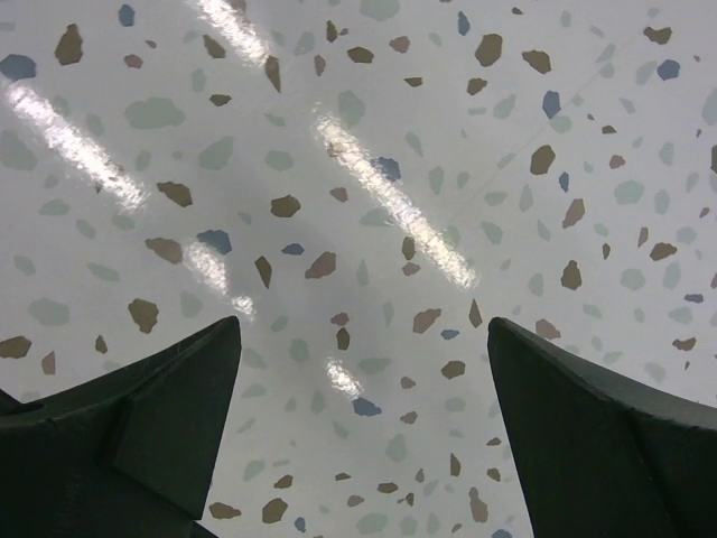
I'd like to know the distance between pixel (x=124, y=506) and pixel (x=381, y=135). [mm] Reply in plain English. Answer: The segment joining pixel (x=124, y=506) and pixel (x=381, y=135) has a length of 212 mm.
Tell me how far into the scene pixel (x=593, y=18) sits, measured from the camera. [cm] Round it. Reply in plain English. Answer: Pixel (x=593, y=18) sits 25 cm from the camera.
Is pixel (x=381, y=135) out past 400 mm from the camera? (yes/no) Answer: No.
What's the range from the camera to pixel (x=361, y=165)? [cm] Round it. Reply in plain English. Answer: Looking through the camera, pixel (x=361, y=165) is about 25 cm away.
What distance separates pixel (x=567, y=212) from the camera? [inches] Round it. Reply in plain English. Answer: The camera is separated from pixel (x=567, y=212) by 11 in.
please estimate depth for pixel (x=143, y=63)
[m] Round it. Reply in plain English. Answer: The camera sees pixel (x=143, y=63) at a depth of 0.22 m.
